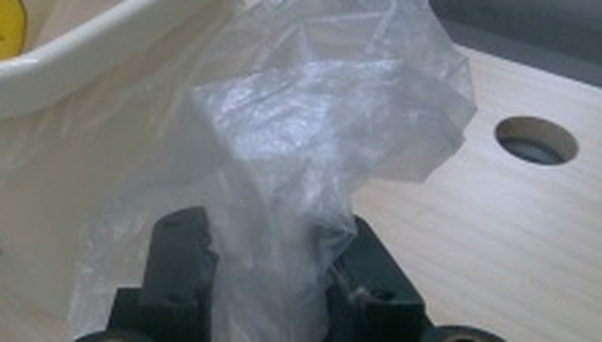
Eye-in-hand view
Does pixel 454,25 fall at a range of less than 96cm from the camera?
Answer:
no
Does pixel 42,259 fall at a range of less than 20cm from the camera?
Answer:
no
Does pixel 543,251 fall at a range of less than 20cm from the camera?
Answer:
no
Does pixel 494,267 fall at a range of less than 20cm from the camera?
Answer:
no
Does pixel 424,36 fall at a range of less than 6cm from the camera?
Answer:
no
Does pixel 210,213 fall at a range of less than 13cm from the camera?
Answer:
yes
